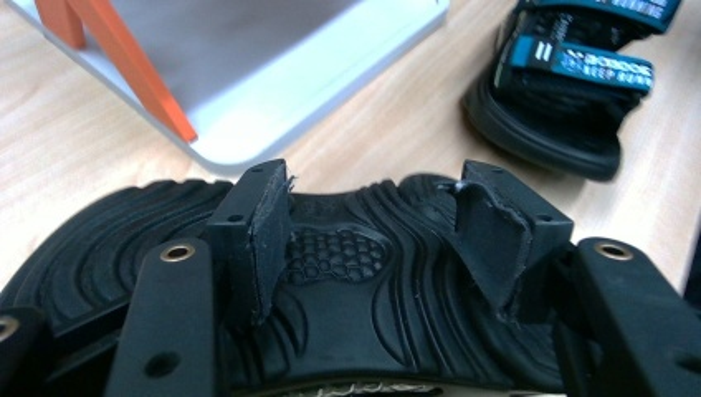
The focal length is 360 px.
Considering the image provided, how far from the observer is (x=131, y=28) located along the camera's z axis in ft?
0.786

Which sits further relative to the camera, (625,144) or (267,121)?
(625,144)

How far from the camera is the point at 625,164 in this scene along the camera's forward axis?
0.754 feet

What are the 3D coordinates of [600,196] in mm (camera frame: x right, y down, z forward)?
(150, -2, 214)

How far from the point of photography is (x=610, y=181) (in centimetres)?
18.3

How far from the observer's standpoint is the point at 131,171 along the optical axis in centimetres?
19.2

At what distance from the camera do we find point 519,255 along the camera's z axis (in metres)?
0.083

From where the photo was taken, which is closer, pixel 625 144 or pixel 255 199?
pixel 255 199

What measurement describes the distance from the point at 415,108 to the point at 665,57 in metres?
0.239

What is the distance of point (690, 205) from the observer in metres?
0.216

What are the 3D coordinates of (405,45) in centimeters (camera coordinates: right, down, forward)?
(4.1, -11.3, 26.3)

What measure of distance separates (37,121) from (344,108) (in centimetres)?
17.9

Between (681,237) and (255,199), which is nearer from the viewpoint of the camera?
(255,199)

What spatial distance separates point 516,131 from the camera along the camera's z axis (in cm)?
19.1

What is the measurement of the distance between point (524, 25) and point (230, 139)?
0.181 metres

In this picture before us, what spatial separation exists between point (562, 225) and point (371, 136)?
0.154 m

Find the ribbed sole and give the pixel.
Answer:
(348,265)

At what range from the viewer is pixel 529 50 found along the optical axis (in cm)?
19.0
